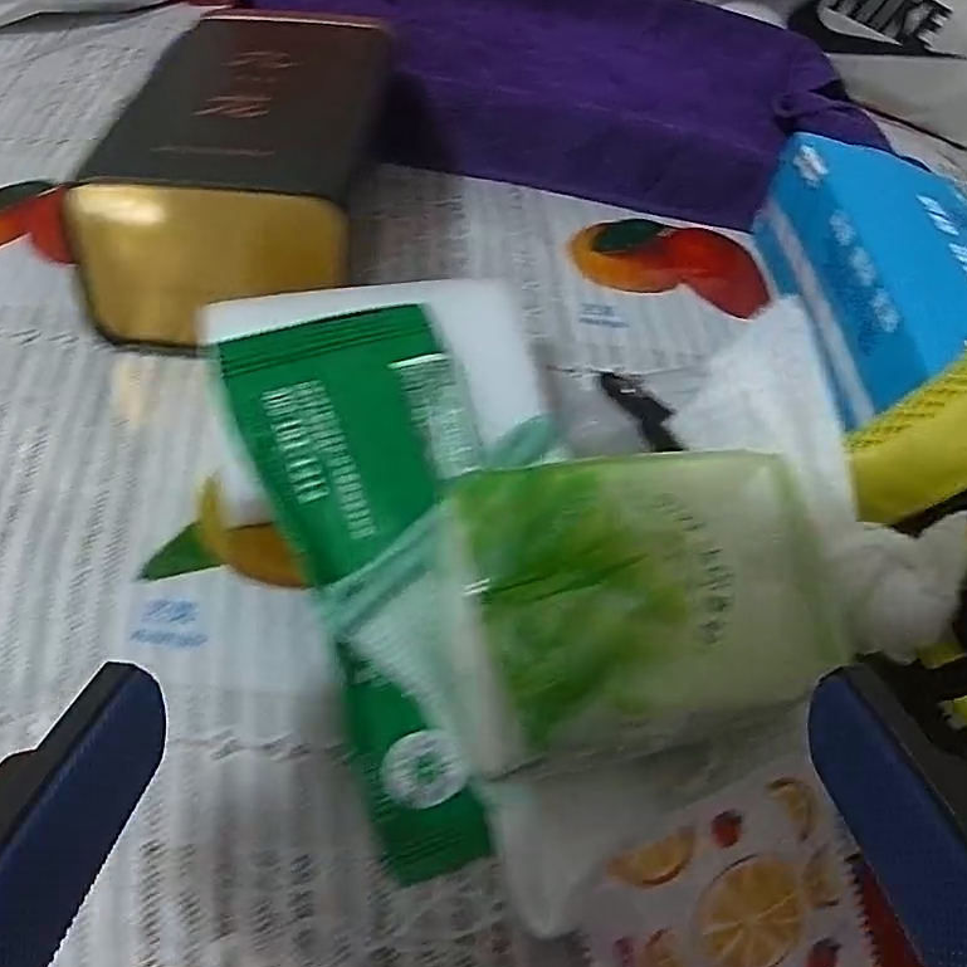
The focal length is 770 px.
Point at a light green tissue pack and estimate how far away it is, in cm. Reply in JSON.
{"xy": [630, 600], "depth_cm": 13.0}
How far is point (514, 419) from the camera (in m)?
0.184
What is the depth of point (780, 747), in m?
0.147
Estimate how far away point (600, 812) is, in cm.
13.5
